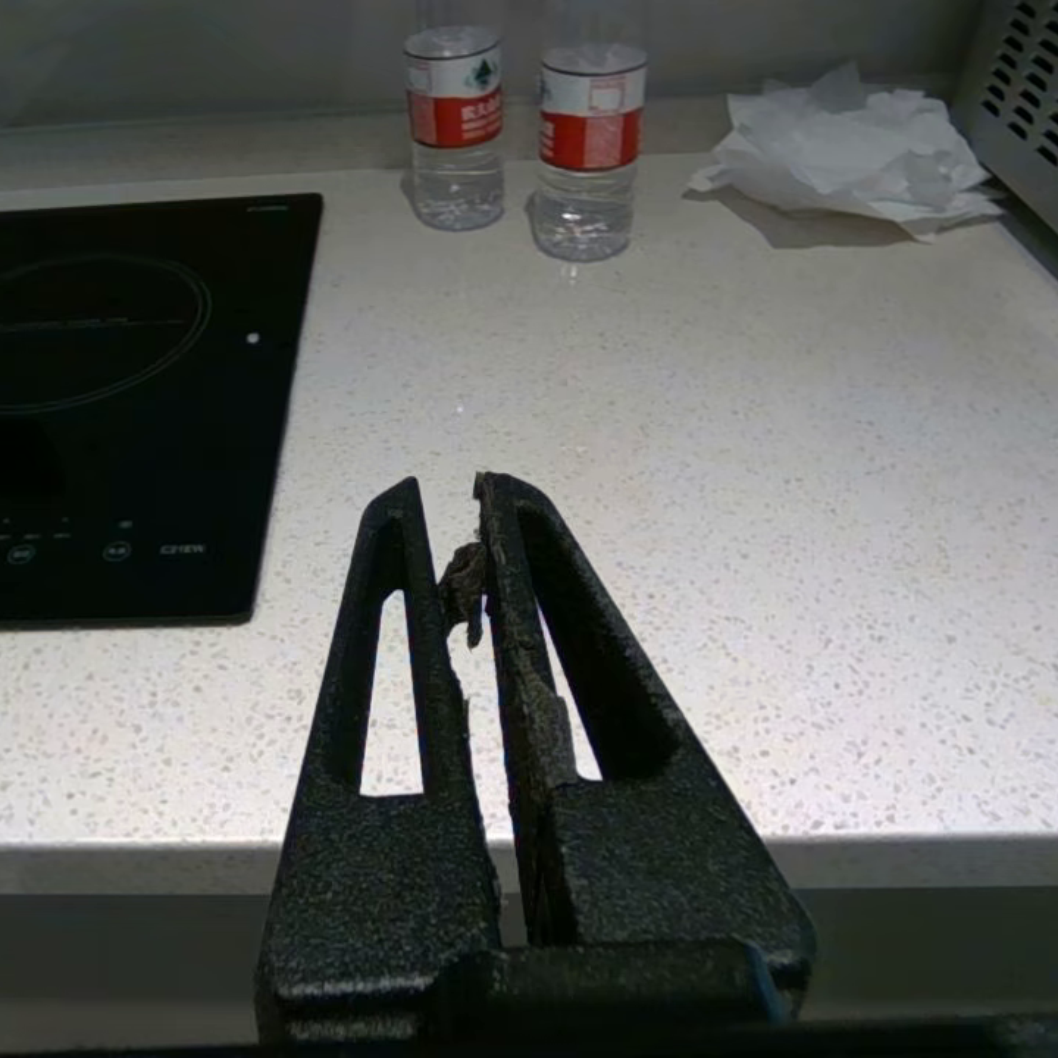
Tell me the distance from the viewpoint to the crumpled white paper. 25.1 in.
